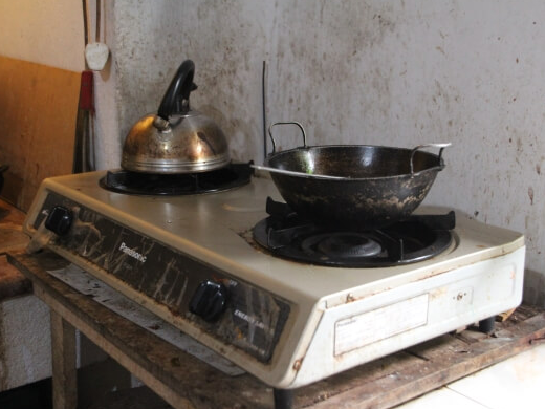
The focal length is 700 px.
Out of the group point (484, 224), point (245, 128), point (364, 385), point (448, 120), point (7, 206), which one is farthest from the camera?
point (7, 206)

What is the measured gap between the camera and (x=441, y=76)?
4.40ft

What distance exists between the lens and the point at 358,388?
0.93 metres

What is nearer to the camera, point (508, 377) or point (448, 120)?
point (508, 377)

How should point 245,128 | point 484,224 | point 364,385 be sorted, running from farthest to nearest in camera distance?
point 245,128
point 484,224
point 364,385

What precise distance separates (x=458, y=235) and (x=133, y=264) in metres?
0.52

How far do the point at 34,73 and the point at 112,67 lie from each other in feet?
1.63

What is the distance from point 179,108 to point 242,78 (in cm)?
40

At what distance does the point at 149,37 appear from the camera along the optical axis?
5.53ft

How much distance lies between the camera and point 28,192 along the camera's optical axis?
2077mm

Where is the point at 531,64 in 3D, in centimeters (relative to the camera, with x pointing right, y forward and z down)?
(44, 119, -24)

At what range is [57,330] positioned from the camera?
1.44m

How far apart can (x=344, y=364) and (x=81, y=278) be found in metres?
0.63

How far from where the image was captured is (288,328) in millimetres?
843

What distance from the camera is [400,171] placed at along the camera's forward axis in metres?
1.15

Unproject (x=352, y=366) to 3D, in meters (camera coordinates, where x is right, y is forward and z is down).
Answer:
(0.10, 0.88, 0.20)

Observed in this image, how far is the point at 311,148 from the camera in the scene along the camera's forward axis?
3.83 feet

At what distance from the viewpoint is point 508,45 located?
1.22 meters

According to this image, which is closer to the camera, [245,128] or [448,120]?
[448,120]

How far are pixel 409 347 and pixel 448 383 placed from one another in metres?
0.08

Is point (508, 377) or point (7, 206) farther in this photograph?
point (7, 206)

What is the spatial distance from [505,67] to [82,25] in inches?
42.6

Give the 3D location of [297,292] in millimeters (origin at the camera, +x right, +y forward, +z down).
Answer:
(30, 854, 107)
